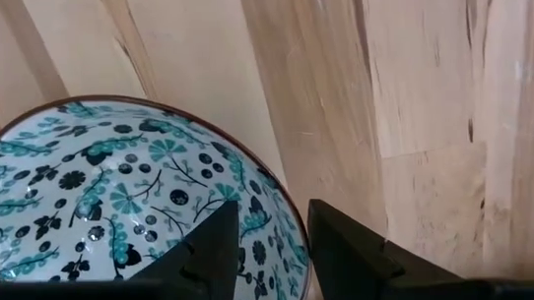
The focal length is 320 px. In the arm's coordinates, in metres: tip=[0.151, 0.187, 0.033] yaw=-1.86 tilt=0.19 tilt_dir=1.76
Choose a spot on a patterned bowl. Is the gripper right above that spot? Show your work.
Patterned bowl: at (107, 170)
Where the gripper would land: (287, 149)
Gap right in the image ≈ -0.084 m
Gap up in the image ≈ -0.007 m
Image right, in the arm's axes = (cos(yaw), sin(yaw)) = (cos(-1.86), sin(-1.86)) = (-0.285, -0.958)
Image up, in the arm's axes = (-sin(yaw), cos(yaw)) = (0.958, -0.285)
Move = gap right × image right + gap up × image up = -0.084 × (-0.285, -0.958) + (-0.007) × (0.958, -0.285) = (0.017, 0.082) m
New position = tip + move = (0.151, 0.187) + (0.017, 0.082) = (0.168, 0.269) m
Length of the move = √(0.017² + 0.082²) = 0.084 m
Lined up (within 0.02 m)? 0.084 ≥ 0.02, so no
